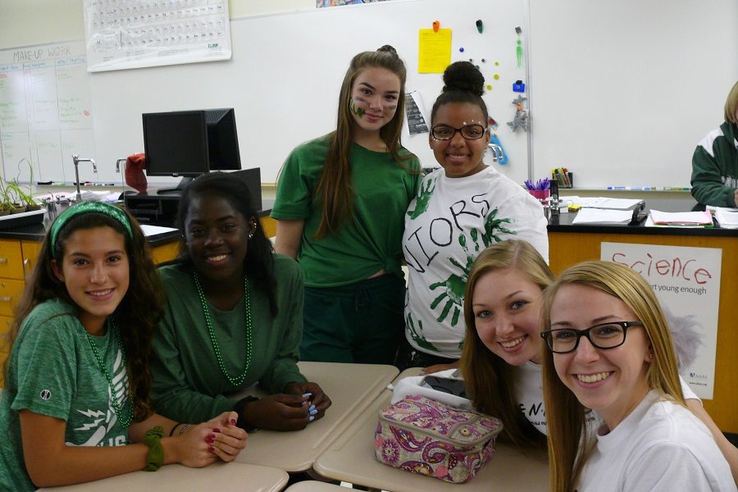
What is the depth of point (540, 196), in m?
3.119
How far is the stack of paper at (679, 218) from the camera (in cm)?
261.9
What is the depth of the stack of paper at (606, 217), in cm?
277.0
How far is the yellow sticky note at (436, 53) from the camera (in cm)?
414.1
